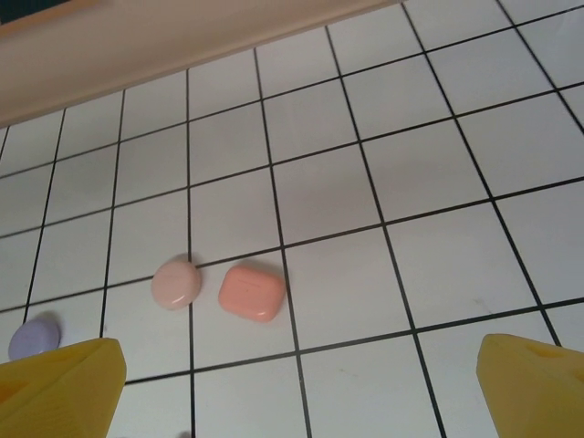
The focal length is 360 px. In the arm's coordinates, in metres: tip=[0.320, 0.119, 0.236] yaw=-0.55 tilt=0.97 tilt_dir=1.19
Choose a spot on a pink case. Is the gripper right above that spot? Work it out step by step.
Pink case: pixel (176, 284)
Going straight down, the gripper lands at: (367, 392)
Gap right in the image: about -0.168 m
Gap up in the image: about 0.098 m
Image right, in the arm's axes = (cos(yaw), sin(yaw)) = (cos(-0.55), sin(-0.55)) = (0.853, -0.523)
Image up, in the arm's axes = (-sin(yaw), cos(yaw)) = (0.523, 0.853)
Move = gap right * image right + gap up * image up = -0.168 * (0.853, -0.523) + 0.098 * (0.523, 0.853) = (-0.092, 0.171) m
New position = tip + move = (0.320, 0.119) + (-0.092, 0.171) = (0.228, 0.290) m
Distance to move = sqrt((-0.092)^2 + 0.171^2) = 0.194 m
Lined up (within 0.02 m)? 0.194 >= 0.02, so no
